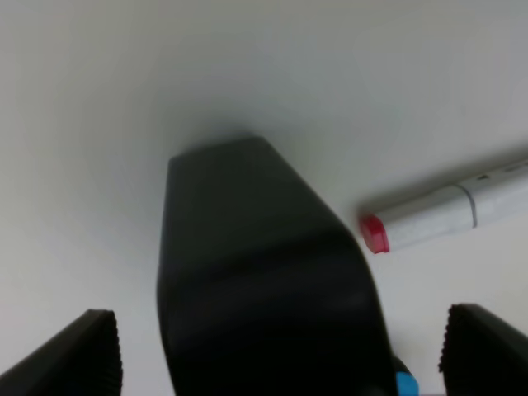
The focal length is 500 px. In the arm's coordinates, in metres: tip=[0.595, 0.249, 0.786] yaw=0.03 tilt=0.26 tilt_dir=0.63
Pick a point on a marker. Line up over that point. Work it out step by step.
Marker: pixel (445, 210)
Going straight down, the gripper lands at: (241, 243)
Error right in the picture ≈ 0.070 m
Error up in the picture ≈ 0.012 m
Picture right, in the arm's axes = (cos(yaw), sin(yaw)) = (cos(0.03), sin(0.03)) = (1.000, 0.030)
Picture up, in the arm's axes = (-sin(yaw), cos(yaw)) = (-0.030, 1.000)
Move = error right × picture right + error up × picture up = 0.070 × (1.000, 0.030) + 0.012 × (-0.030, 1.000) = (0.070, 0.014) m
New position = tip + move = (0.595, 0.249) + (0.070, 0.014) = (0.665, 0.263) m
Distance to move = √(0.070² + 0.014²) = 0.071 m
Lined up to begin with (within 0.02 m)? 0.071 ≥ 0.02, so no
